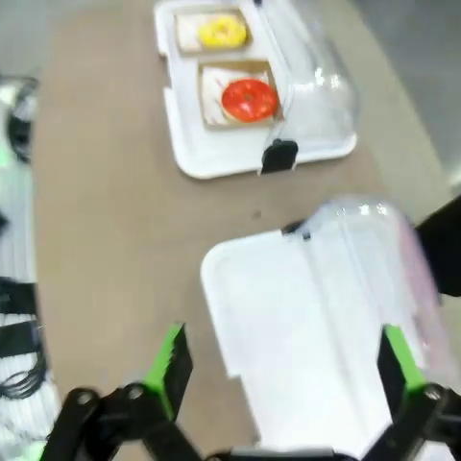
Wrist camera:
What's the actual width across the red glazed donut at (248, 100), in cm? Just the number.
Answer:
9.3
